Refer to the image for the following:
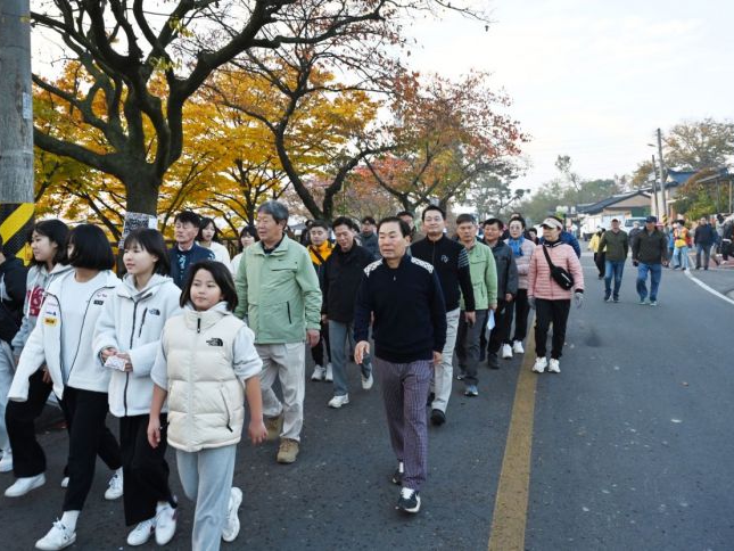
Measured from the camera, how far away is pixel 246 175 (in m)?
17.7

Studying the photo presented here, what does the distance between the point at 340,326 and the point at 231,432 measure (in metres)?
3.09

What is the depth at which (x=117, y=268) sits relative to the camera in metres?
8.94

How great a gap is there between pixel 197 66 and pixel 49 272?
570 centimetres

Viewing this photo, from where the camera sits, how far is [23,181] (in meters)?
5.37

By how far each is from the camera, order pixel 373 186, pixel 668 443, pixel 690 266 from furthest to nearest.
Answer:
pixel 373 186 → pixel 690 266 → pixel 668 443

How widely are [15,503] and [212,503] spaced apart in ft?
5.62

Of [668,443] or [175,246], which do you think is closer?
[668,443]

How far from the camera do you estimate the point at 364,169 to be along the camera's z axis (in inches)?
939

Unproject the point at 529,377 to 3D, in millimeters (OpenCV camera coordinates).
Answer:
(1857, 1164, 6510)

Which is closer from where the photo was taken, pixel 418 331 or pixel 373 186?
pixel 418 331

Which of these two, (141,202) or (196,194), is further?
(196,194)

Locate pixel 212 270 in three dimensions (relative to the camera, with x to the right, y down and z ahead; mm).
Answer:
(-786, -26, 2834)

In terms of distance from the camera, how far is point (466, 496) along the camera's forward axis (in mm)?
3583

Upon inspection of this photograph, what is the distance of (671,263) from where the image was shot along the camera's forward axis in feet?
72.7

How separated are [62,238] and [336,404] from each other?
291cm

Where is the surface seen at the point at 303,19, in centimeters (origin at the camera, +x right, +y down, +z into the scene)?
(-108, -431, 947)

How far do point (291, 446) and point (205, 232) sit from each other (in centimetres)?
312

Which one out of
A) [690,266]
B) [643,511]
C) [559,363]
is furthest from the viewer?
[690,266]

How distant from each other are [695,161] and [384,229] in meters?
66.0

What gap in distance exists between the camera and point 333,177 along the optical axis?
1896 centimetres

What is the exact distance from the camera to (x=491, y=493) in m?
3.61

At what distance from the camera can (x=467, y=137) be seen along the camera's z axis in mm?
19537
